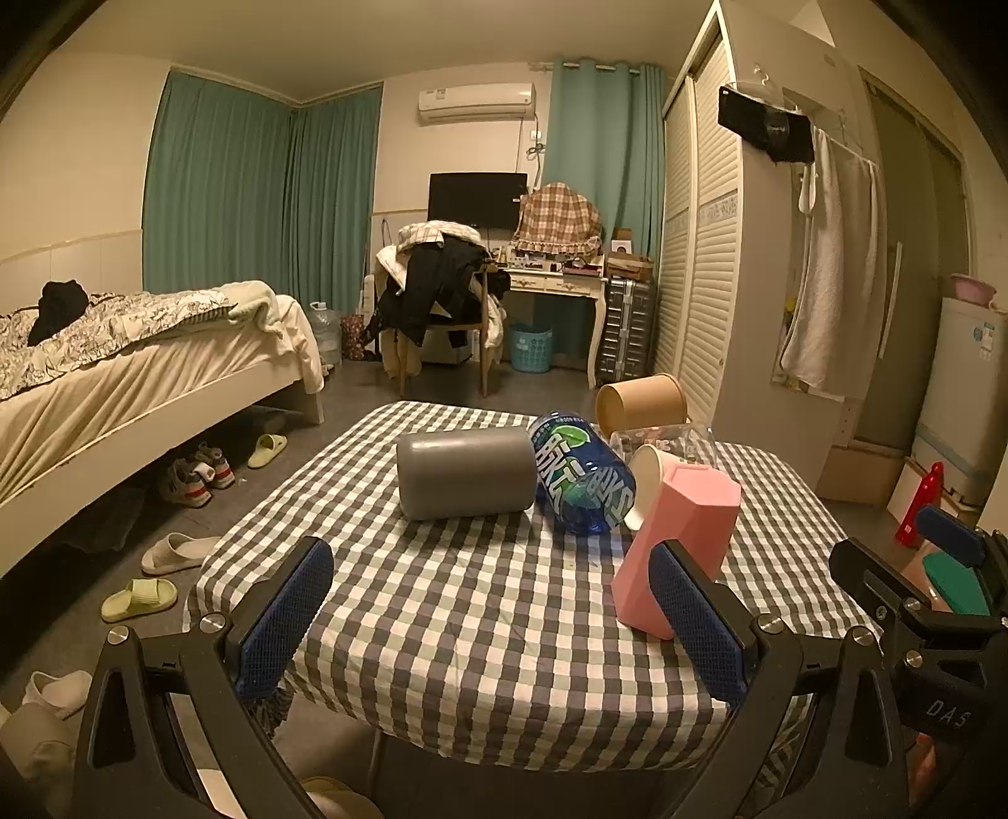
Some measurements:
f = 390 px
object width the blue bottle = 6.6 centimetres.
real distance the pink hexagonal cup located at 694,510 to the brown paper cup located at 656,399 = 27.6 centimetres.
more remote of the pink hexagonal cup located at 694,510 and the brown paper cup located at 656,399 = The brown paper cup.
